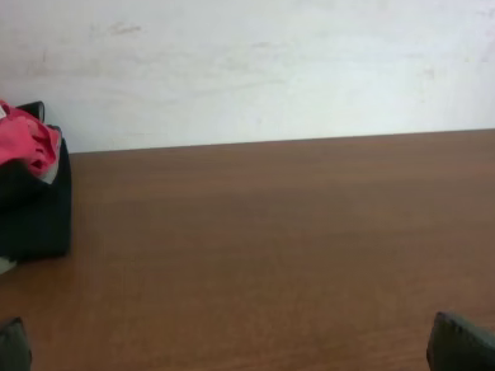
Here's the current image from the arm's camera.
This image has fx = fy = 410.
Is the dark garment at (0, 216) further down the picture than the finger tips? no
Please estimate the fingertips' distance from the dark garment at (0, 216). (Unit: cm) approx. 36 centimetres
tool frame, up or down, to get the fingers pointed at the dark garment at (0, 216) down
